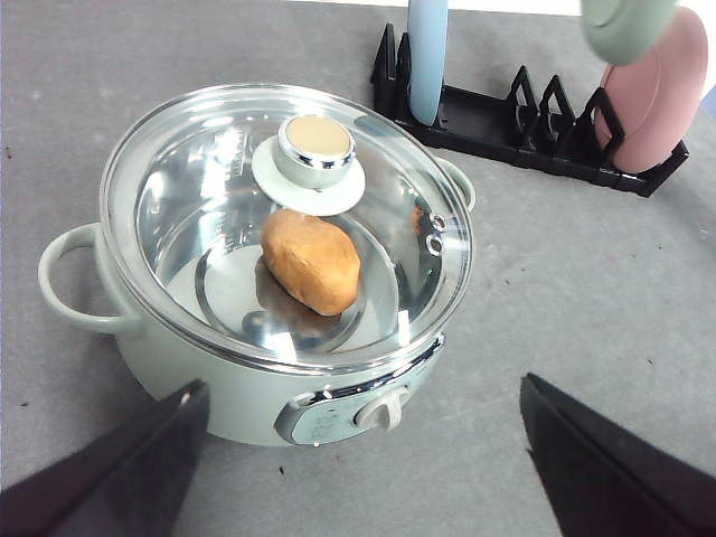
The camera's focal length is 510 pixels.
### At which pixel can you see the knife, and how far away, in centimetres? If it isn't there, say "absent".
absent

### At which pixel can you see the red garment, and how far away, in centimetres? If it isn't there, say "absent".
absent

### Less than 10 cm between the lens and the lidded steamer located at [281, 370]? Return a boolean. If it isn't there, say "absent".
false

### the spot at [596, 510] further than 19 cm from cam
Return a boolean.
false

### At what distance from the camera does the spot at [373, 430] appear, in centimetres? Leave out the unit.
40.5

